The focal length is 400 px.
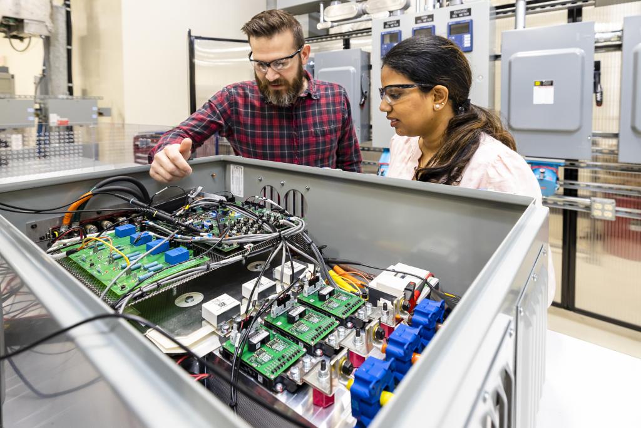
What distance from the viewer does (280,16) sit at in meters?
1.45

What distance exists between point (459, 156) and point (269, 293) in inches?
28.9

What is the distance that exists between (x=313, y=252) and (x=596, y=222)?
225 cm

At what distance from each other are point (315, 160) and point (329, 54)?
1.55 m

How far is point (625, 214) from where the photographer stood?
222 cm

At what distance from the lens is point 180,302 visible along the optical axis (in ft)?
2.54

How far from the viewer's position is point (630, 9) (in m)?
2.20

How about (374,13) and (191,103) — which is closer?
(374,13)

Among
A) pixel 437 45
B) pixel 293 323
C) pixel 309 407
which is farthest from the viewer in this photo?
pixel 437 45

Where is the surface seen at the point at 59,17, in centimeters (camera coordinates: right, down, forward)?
(-194, -146, 296)

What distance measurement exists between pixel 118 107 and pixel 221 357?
3.05m

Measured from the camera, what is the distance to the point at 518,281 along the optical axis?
515mm

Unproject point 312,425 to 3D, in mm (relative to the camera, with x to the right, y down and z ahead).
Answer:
(-11, 269, 508)

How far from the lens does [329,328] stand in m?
0.64

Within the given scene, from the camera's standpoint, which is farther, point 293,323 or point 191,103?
point 191,103

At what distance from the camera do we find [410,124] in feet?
4.26

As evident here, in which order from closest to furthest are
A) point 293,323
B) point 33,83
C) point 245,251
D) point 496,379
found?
point 496,379 < point 293,323 < point 245,251 < point 33,83

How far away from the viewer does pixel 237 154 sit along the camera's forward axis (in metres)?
1.77

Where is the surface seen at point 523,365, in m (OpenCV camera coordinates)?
(0.29, 0.22, 0.57)

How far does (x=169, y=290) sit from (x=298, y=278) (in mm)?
252

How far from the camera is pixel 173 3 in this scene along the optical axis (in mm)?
3311

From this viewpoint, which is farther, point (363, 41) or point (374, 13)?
point (363, 41)

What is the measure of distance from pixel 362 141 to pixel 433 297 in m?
2.30
